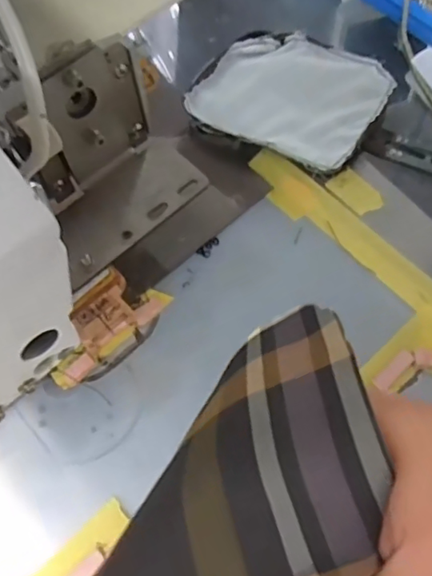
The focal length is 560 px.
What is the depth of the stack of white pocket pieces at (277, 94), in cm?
42.8
